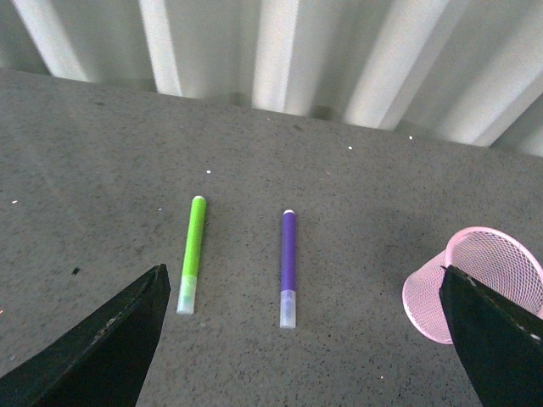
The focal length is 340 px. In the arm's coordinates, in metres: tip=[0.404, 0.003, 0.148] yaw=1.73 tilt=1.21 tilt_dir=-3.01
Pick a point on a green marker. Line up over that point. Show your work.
Green marker: at (187, 292)
Going straight down, the gripper lands: below the image
Error right in the image ≈ -0.067 m
Error up in the image ≈ 0.097 m
Image right, in the arm's axes = (cos(yaw), sin(yaw)) = (cos(1.73), sin(1.73)) = (-0.159, 0.987)
Image up, in the arm's axes = (-sin(yaw), cos(yaw)) = (-0.987, -0.159)
Move = error right · image right + error up · image up = -0.067 · (-0.159, 0.987) + 0.097 · (-0.987, -0.159) = (-0.085, -0.082) m
Target = tip + move = (0.404, 0.003) + (-0.085, -0.082) = (0.319, -0.079) m
Length of the move = √((-0.085)² + (-0.082)²) = 0.118 m
Lined up already (within 0.02 m)? 0.118 ≥ 0.02, so no
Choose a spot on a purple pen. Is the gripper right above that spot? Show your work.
Purple pen: at (287, 321)
Going straight down, the gripper lands: below the image
Error right in the image ≈ 0.031 m
Error up in the image ≈ 0.074 m
Image right, in the arm's axes = (cos(yaw), sin(yaw)) = (cos(1.73), sin(1.73)) = (-0.159, 0.987)
Image up, in the arm's axes = (-sin(yaw), cos(yaw)) = (-0.987, -0.159)
Move = error right · image right + error up · image up = 0.031 · (-0.159, 0.987) + 0.074 · (-0.987, -0.159) = (-0.078, 0.019) m
Target = tip + move = (0.404, 0.003) + (-0.078, 0.019) = (0.326, 0.022) m
Length of the move = √((-0.078)² + 0.019²) = 0.080 m
Lined up (within 0.02 m)? 0.080 ≥ 0.02, so no
